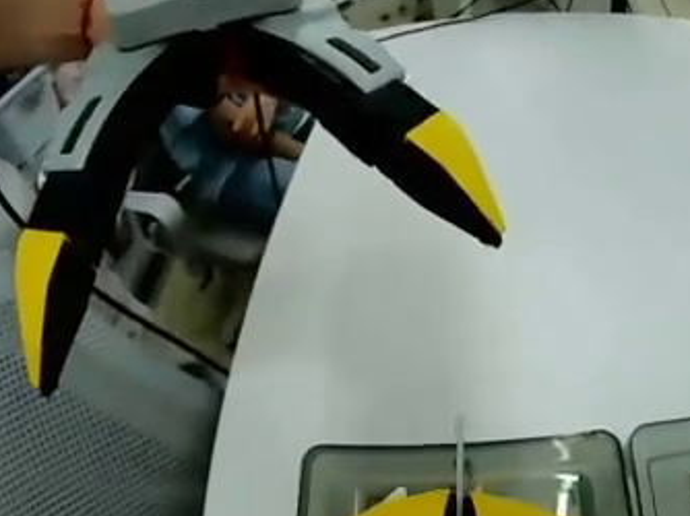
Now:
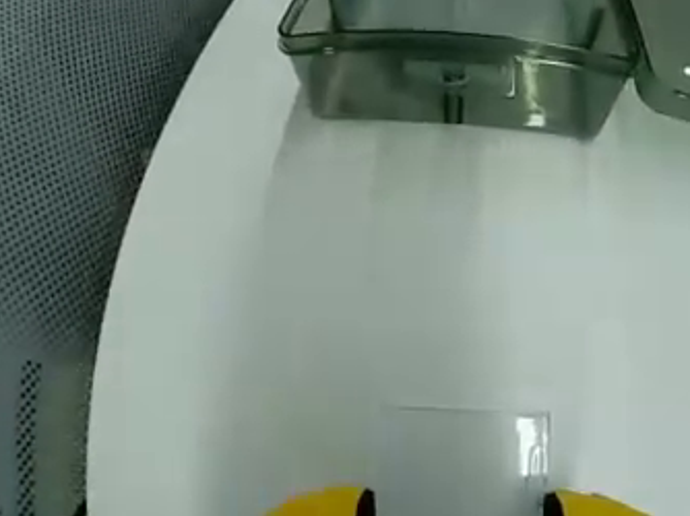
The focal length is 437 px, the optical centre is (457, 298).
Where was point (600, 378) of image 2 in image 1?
out of view
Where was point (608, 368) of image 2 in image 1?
out of view
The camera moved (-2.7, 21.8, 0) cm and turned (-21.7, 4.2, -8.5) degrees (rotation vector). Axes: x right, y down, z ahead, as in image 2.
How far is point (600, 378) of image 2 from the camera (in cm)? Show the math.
In image 1: out of view, so can't triangulate
Estimated depth ≈ 13.2 cm
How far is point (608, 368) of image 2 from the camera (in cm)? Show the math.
In image 1: out of view, so can't triangulate
Estimated depth ≈ 13.3 cm
